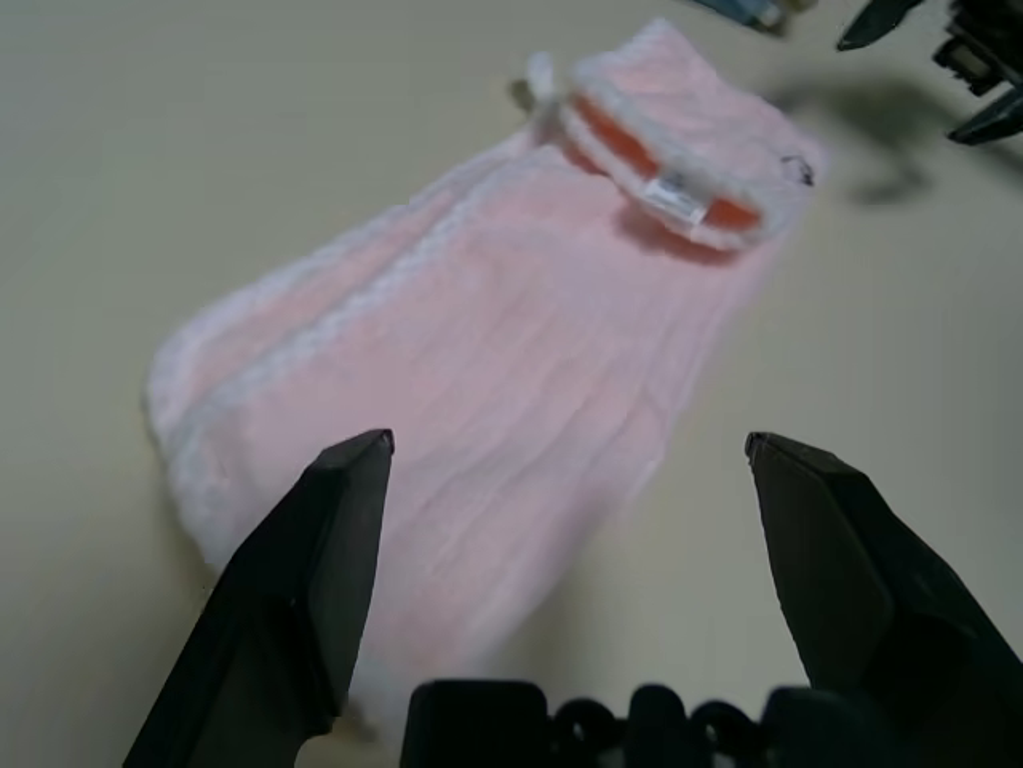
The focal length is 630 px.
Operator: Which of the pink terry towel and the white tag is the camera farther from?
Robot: Depth comparison of the pink terry towel and the white tag: the farther is the white tag.
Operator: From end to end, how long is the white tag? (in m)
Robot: The actual length of the white tag is close to 0.026 m.
